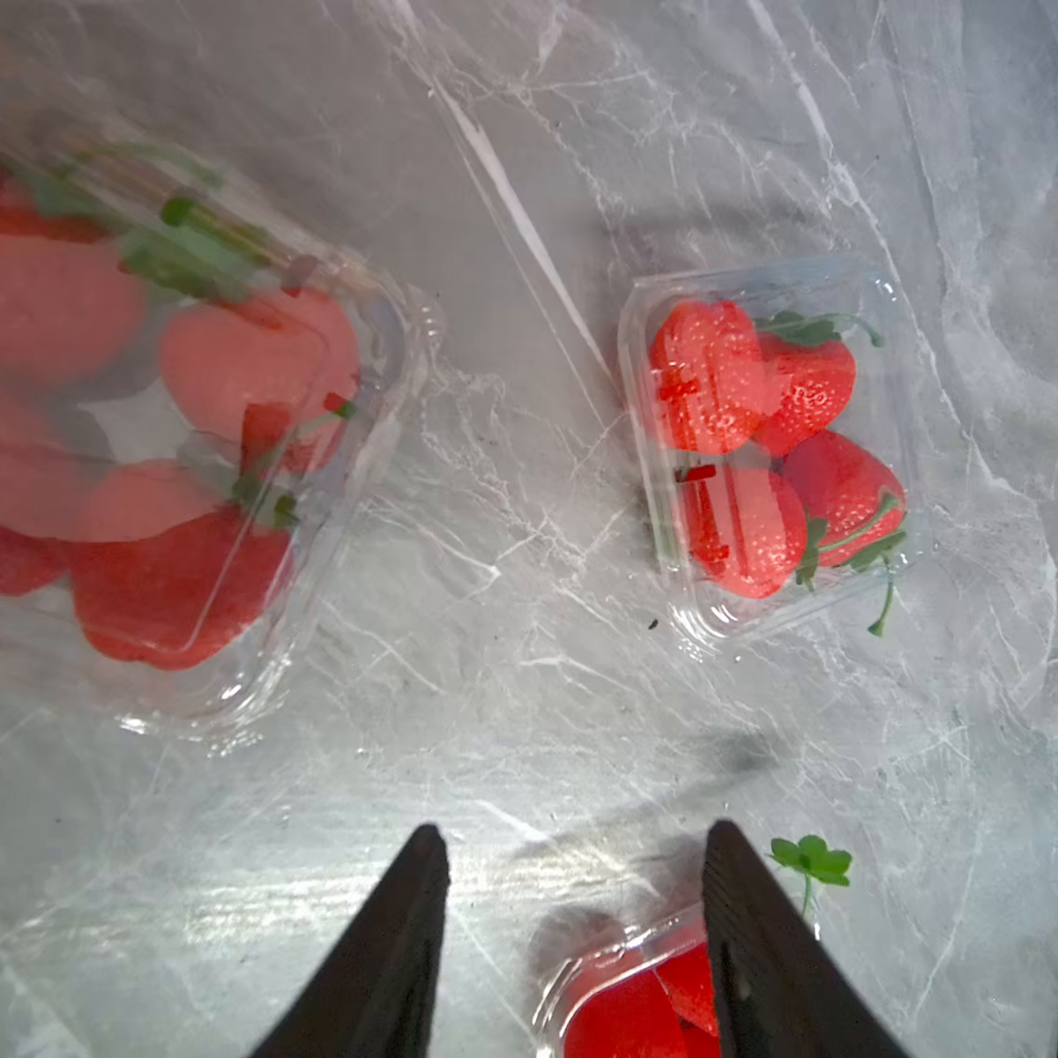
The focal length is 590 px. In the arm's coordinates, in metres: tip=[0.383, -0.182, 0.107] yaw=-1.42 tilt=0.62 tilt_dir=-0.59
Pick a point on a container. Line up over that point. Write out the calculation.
Container: at (83, 380)
Spot straight below the gripper: (451, 693)
Error right in the picture ≈ -0.076 m
Error up in the picture ≈ 0.075 m
Picture right, in the arm's axes = (cos(yaw), sin(yaw)) = (cos(-1.42), sin(-1.42)) = (0.150, -0.989)
Picture up, in the arm's axes = (-sin(yaw), cos(yaw)) = (0.989, 0.150)
Move = error right × picture right + error up × picture up = -0.076 × (0.150, -0.989) + 0.075 × (0.989, 0.150) = (0.063, 0.086) m
New position = tip + move = (0.383, -0.182) + (0.063, 0.086) = (0.446, -0.096) m
Distance to move = √(0.063² + 0.086²) = 0.107 m
Lined up already (within 0.02 m)? 0.107 ≥ 0.02, so no
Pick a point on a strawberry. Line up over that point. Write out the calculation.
Strawberry: at (741, 504)
Spot straight below the gripper: (451, 693)
Error right in the picture ≈ 0.077 m
Error up in the picture ≈ 0.052 m
Picture right, in the arm's axes = (cos(yaw), sin(yaw)) = (cos(-1.42), sin(-1.42)) = (0.150, -0.989)
Picture up, in the arm's axes = (-sin(yaw), cos(yaw)) = (0.989, 0.150)
Move = error right × picture right + error up × picture up = 0.077 × (0.150, -0.989) + 0.052 × (0.989, 0.150) = (0.063, -0.068) m
New position = tip + move = (0.383, -0.182) + (0.063, -0.068) = (0.446, -0.250) m
Distance to move = √(0.063² + (-0.068)²) = 0.093 m
Lined up already (within 0.02 m)? 0.093 ≥ 0.02, so no
